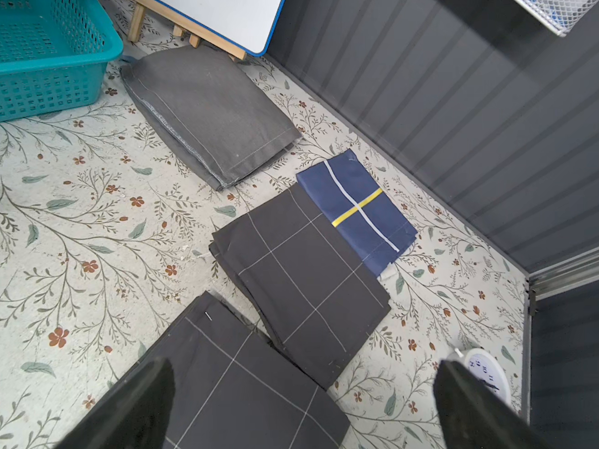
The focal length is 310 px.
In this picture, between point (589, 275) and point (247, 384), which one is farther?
point (589, 275)

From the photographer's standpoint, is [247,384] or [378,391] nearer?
[247,384]

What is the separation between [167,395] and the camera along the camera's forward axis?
3.82 inches

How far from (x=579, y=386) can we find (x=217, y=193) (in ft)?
2.182

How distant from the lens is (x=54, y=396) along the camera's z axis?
12.27 inches

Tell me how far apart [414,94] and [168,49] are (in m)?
0.474

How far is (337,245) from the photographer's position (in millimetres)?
489

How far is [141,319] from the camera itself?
0.367m

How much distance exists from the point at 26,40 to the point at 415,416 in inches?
30.57

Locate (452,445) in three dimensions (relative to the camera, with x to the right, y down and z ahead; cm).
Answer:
(4.4, 5.8, 9.1)

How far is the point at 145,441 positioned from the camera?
0.086 m

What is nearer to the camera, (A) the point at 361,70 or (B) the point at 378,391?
(B) the point at 378,391

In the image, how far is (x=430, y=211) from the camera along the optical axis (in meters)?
0.651

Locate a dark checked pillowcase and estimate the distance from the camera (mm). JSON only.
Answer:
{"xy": [243, 407], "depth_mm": 348}

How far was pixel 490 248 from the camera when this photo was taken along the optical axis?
669 millimetres

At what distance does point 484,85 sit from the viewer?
53.1 centimetres

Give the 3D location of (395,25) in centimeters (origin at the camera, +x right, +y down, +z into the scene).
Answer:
(18.1, -34.8, 54.5)

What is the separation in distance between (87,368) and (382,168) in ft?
1.884
